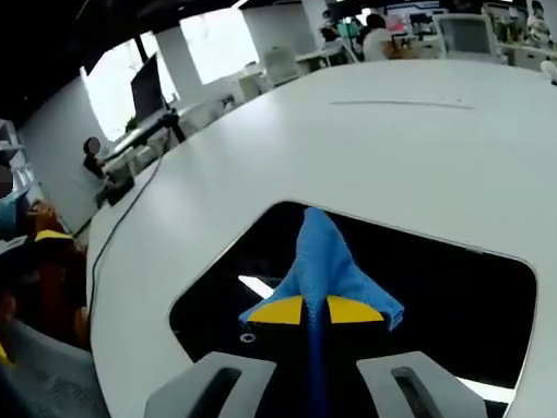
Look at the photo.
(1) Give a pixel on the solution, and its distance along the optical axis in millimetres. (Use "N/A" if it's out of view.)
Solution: N/A
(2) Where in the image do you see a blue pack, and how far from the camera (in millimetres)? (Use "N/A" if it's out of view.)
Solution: N/A
